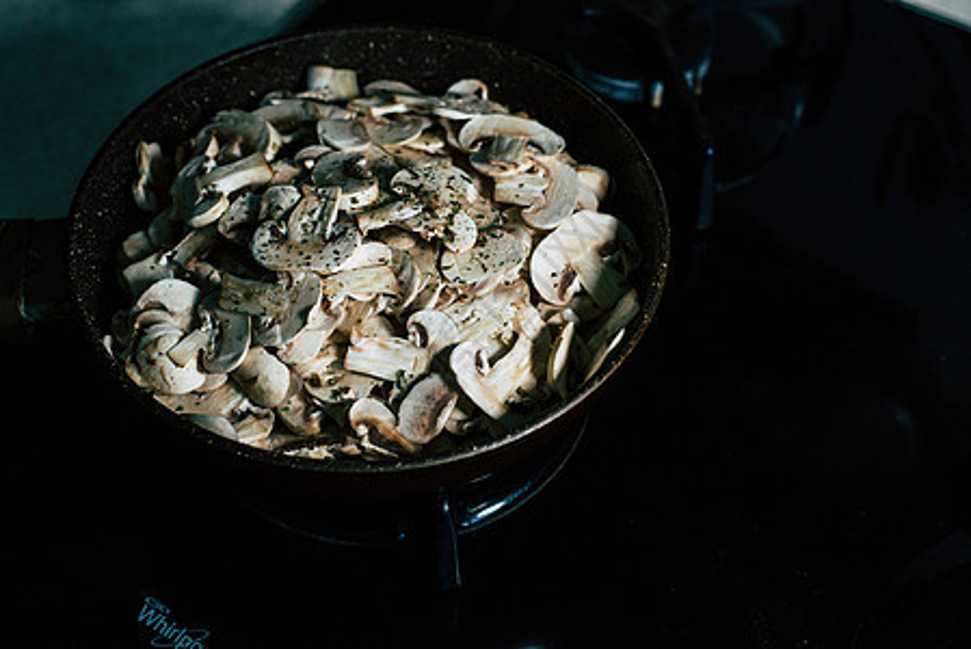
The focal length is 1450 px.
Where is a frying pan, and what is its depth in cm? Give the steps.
Position in the image: (370, 61)
Edges: (68, 260), (660, 191)
Apparent size = sqrt((660 - 68)^2 + (260 - 191)^2) = 596 px
True size: about 29.6 cm
Depth = focal length * true size / apparent size = 1450 * 29.6 / 596 = 72.0 cm
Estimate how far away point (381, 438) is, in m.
0.641
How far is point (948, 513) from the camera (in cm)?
69.9
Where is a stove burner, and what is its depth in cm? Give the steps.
Position in the image: (424, 509)
Edges: (256, 513), (563, 466)
Apparent size = sqrt((563 - 256)^2 + (513 - 466)^2) = 311 px
True size: about 14.8 cm
Depth = focal length * true size / apparent size = 1450 * 14.8 / 311 = 69.0 cm
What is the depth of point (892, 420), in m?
0.731
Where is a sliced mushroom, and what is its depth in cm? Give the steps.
Position in the image: (303, 241)
Edges: (249, 245), (360, 236)
Apparent size = sqrt((360 - 249)^2 + (245 - 236)^2) = 111 px
True size: about 5.0 cm
Depth = focal length * true size / apparent size = 1450 * 5.0 / 111 = 65.3 cm
